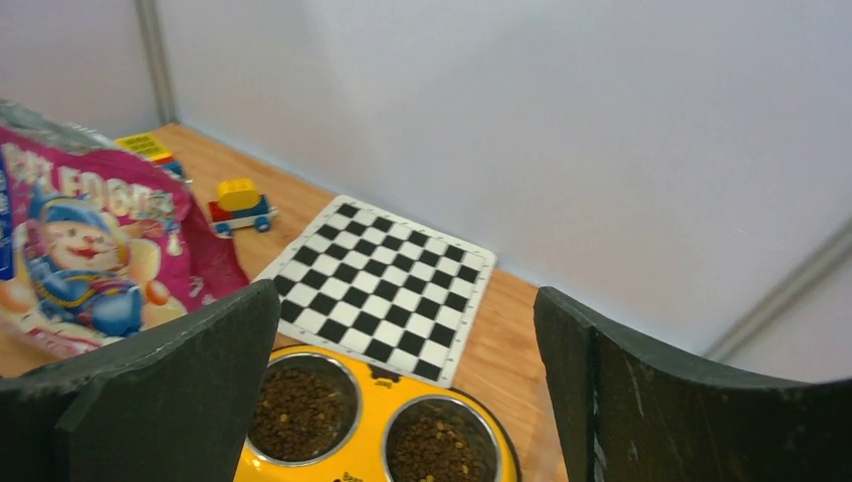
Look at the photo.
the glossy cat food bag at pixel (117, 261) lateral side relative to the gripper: Left
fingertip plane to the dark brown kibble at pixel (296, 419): 3.0 inches
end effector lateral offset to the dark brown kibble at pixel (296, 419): Left: 5.5 inches
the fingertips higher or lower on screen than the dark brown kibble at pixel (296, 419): Higher
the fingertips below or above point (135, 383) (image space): Above
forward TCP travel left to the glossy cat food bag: 6.1 inches
